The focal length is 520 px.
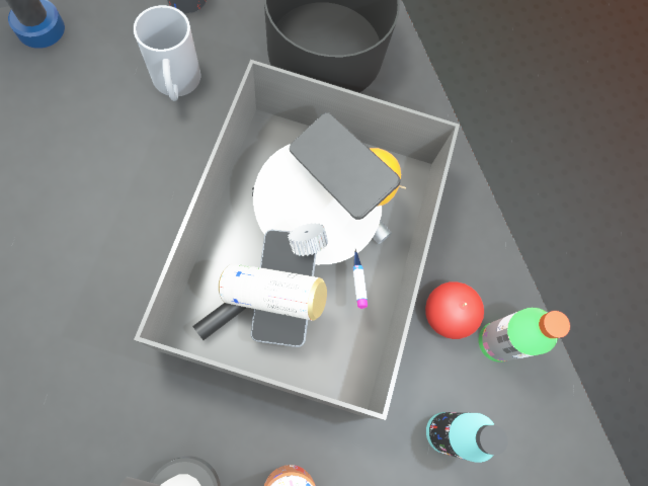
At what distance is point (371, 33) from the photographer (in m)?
0.891

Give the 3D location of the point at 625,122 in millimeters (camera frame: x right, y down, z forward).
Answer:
(996, -400, 1736)

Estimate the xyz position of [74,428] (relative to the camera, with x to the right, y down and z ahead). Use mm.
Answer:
(-320, 239, 674)

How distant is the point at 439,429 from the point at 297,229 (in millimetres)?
308

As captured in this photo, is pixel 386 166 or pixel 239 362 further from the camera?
pixel 239 362

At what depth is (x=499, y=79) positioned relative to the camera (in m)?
1.745

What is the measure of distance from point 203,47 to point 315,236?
0.419 m

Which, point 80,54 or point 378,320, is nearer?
point 378,320

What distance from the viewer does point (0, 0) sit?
1.678m

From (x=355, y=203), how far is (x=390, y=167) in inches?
2.46

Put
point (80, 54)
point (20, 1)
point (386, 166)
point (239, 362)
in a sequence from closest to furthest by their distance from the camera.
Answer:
point (386, 166), point (239, 362), point (20, 1), point (80, 54)

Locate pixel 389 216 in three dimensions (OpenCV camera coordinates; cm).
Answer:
(9.9, -4.1, 79.5)

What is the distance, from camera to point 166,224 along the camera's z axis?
76.5 cm

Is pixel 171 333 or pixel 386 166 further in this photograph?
pixel 171 333

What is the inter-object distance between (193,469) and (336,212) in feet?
1.259

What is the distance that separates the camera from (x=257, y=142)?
0.814 m

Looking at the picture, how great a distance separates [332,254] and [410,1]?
140.5cm

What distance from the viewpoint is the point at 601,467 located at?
0.714 m

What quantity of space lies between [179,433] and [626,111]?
1.741 metres

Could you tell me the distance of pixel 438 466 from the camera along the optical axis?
2.286 ft

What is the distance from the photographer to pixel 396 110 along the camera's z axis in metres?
0.723

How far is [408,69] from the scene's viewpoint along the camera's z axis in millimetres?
880

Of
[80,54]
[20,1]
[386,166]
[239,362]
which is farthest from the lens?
[80,54]
